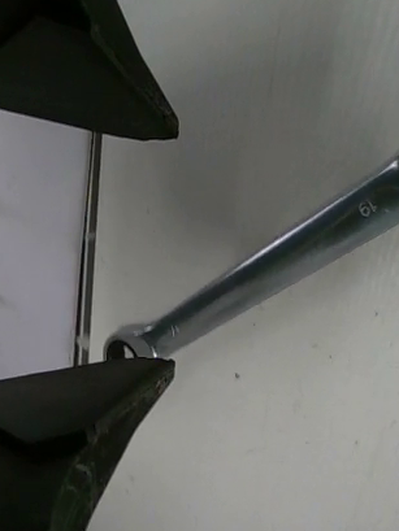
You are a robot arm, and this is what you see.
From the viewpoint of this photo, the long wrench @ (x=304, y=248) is 196 mm away.
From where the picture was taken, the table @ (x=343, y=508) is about 212 mm away.
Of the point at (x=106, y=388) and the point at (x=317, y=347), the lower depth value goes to the point at (x=106, y=388).
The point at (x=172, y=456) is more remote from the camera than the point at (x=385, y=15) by 110 mm.
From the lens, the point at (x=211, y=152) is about 219 mm away.
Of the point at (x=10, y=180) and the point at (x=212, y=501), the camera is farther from the point at (x=10, y=180).
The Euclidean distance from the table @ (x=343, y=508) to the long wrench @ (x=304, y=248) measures 112 mm.
